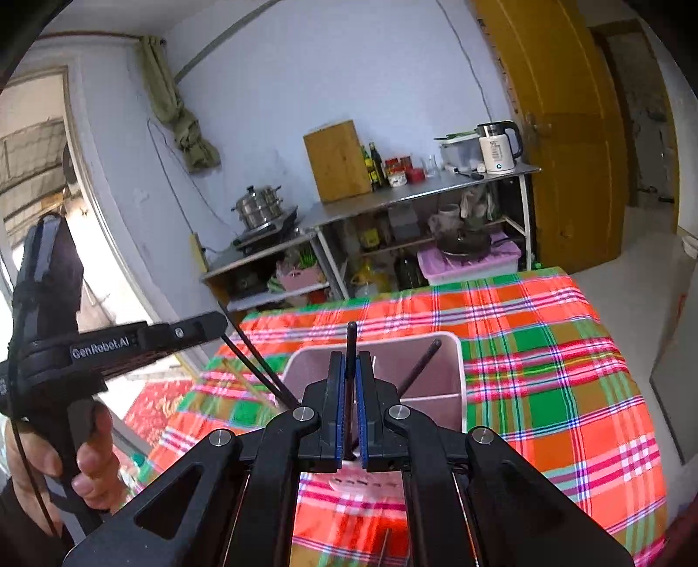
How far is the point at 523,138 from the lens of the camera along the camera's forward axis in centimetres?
93.9

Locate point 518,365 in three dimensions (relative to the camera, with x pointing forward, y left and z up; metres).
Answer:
(0.273, -0.211, -0.090)

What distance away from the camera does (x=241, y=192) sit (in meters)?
1.597

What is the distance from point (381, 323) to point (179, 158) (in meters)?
1.645

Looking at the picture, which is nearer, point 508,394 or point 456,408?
point 456,408

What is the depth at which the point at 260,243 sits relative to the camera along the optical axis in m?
1.305

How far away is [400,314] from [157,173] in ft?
4.845

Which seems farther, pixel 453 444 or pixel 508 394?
pixel 508 394

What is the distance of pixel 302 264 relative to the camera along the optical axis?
4.384 ft

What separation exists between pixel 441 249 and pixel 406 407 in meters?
1.313

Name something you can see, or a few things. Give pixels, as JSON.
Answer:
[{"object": "black chopstick", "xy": [350, 345]}, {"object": "pink holder", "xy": [453, 371]}]

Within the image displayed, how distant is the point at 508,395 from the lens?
0.252 m

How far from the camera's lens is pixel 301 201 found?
1.613 m

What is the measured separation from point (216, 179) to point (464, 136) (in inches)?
60.53

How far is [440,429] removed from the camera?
72 mm

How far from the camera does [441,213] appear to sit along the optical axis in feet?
4.660

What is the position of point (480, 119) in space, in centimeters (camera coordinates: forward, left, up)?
(119.3, -78.9, 102.4)

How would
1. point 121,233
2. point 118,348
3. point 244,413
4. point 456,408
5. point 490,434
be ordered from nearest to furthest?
point 490,434
point 118,348
point 456,408
point 244,413
point 121,233
